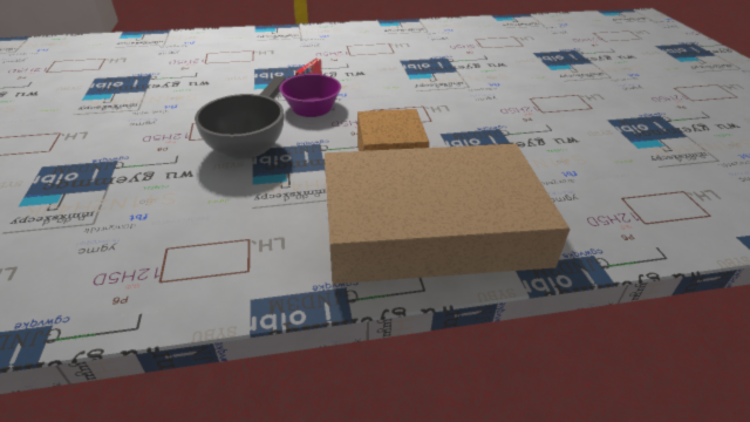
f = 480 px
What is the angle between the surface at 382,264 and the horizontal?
Roughly 90 deg
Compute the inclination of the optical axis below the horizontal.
Roughly 40 deg
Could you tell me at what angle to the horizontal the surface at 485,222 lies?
Roughly 0 deg
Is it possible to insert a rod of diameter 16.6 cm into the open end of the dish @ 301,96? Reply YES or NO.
NO
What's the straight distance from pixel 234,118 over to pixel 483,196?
Roughly 33.1 cm
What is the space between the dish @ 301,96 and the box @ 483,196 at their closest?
Roughly 15.0 cm
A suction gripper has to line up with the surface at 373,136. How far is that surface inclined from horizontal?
Roughly 0 deg
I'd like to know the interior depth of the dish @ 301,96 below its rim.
Roughly 2.9 cm
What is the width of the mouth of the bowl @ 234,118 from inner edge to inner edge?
Roughly 9.3 cm
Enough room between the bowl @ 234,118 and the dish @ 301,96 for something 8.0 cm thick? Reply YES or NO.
NO
